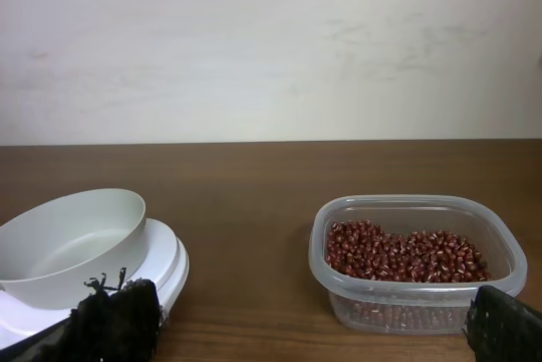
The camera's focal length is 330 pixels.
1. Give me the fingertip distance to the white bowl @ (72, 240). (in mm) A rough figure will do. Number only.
328
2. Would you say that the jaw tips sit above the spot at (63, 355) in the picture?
yes
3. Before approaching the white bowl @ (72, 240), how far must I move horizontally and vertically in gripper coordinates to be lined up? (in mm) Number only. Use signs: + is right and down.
(-242, 114)
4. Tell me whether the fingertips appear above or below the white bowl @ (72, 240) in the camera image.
below
